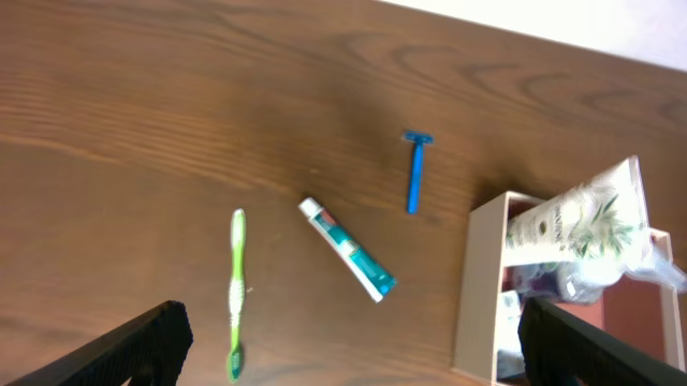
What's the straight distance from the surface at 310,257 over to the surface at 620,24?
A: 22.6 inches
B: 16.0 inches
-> A
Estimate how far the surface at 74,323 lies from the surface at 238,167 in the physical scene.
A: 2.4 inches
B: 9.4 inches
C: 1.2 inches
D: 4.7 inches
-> B
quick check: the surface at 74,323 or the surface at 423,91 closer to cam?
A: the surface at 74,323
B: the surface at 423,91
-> A
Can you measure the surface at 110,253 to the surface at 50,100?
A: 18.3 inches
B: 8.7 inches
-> B
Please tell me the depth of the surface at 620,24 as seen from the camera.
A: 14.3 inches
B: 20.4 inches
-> B
